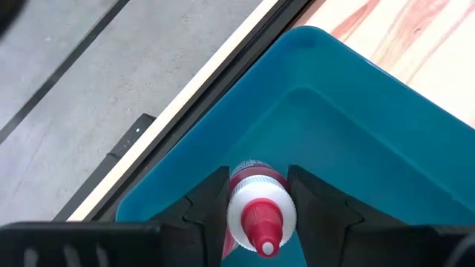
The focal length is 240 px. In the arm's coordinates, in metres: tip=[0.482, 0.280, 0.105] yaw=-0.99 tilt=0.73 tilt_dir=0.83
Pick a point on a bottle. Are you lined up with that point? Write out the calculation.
Bottle: pixel (255, 204)
Where the gripper would land if lowered vertically: (261, 177)
Gap right in the image ≈ 0.000 m
Gap up in the image ≈ -0.013 m
Image right, in the arm's axes = (cos(yaw), sin(yaw)) = (cos(-0.99), sin(-0.99)) = (0.549, -0.836)
Image up, in the arm's axes = (-sin(yaw), cos(yaw)) = (0.836, 0.549)
Move = gap right × image right + gap up × image up = 0.000 × (0.549, -0.836) + (-0.013) × (0.836, 0.549) = (-0.011, -0.007) m
Target = tip + move = (0.482, 0.280) + (-0.011, -0.007) = (0.471, 0.273) m
Length of the move = √((-0.011)² + (-0.007)²) = 0.013 m
Lined up (within 0.02 m)? 0.013 < 0.02, so yes
